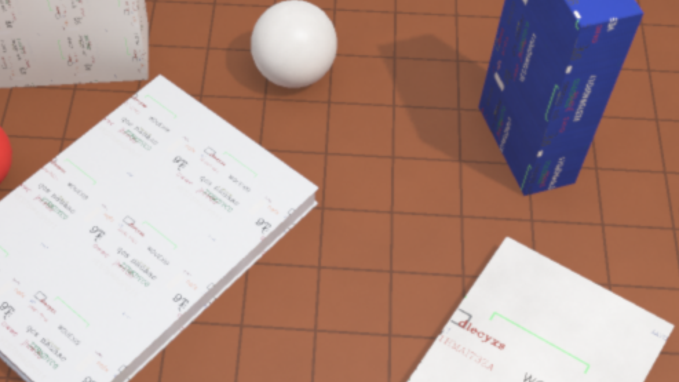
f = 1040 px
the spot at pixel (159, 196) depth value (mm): 746
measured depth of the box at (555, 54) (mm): 684
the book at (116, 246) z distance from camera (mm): 720
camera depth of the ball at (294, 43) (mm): 786
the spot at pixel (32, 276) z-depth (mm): 703
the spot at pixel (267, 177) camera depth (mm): 761
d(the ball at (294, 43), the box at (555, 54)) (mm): 201
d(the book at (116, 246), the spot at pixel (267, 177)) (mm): 121
